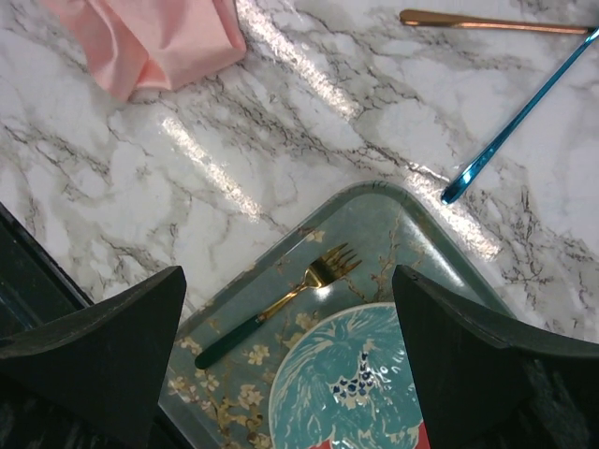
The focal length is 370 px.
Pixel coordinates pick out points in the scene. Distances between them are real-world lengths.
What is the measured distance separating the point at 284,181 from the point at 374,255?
10.0cm

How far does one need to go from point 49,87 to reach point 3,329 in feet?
0.875

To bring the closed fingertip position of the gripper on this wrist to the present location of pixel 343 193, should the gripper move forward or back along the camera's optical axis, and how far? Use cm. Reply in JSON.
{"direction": "forward", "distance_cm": 15.2}

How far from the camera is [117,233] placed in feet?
1.178

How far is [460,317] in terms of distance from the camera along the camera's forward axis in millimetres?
91

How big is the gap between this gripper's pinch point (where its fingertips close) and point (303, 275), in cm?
17.4

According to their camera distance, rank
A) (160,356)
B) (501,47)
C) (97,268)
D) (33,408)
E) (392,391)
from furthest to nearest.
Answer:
(97,268), (392,391), (501,47), (160,356), (33,408)

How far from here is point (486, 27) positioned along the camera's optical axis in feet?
0.892

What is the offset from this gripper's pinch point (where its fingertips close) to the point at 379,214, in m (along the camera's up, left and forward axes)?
(0.029, -0.070, 0.152)

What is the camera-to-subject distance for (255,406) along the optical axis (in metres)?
0.348

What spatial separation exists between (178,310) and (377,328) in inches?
7.60

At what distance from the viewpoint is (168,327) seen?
5.19 inches

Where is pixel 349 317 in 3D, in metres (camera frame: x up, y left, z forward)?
(-0.072, -0.038, 0.291)

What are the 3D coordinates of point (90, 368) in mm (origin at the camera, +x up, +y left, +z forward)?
(-33, 49, 84)

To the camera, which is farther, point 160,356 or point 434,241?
point 434,241

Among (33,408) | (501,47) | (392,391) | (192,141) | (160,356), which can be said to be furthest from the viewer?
(192,141)

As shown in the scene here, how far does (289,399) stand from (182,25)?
0.324m

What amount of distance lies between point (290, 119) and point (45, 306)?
12.90 inches

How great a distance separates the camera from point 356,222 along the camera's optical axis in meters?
0.306

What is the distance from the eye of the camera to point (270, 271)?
1.074ft

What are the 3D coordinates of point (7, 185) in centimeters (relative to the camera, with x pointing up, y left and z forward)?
(4.2, 30.7, 37.8)

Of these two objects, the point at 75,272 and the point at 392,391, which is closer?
the point at 392,391

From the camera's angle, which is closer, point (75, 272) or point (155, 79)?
point (155, 79)

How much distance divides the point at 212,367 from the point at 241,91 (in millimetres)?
256

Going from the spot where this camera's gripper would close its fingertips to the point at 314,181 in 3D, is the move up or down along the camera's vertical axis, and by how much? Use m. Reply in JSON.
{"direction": "up", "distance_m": 0.058}

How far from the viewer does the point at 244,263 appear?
13.24 inches

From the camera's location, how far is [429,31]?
28.0cm
